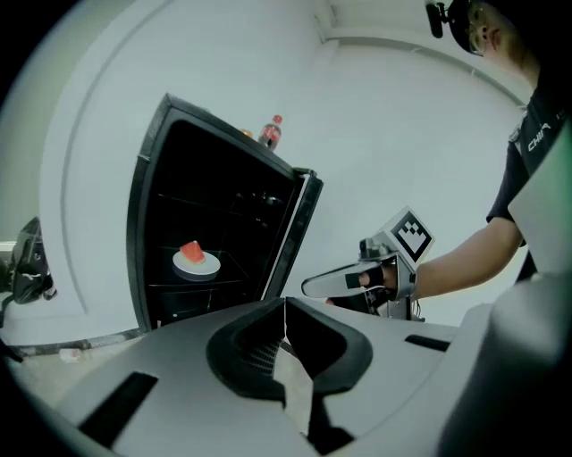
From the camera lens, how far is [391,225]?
15.8cm

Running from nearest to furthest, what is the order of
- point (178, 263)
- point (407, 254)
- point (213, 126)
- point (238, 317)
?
point (238, 317) → point (407, 254) → point (213, 126) → point (178, 263)

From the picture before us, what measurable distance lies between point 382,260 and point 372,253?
29 millimetres

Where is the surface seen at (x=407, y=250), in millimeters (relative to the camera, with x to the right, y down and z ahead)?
(160, 27, 139)

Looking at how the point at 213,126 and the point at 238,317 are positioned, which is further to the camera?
the point at 213,126

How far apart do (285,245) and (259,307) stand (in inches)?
12.44

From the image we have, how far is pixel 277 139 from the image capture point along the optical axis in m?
0.382

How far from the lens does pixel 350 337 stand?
0.050 m

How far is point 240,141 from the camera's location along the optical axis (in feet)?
0.761

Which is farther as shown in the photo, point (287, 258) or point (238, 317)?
point (287, 258)

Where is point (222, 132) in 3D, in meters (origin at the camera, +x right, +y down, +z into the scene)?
(-0.116, -0.179, 0.203)

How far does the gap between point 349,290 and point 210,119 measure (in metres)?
0.350

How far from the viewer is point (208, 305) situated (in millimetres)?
669

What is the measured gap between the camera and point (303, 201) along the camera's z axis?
380 mm

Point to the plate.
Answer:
(196, 268)

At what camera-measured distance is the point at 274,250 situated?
42.0 centimetres

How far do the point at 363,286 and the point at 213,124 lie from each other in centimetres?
35.2

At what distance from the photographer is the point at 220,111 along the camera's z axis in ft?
1.405
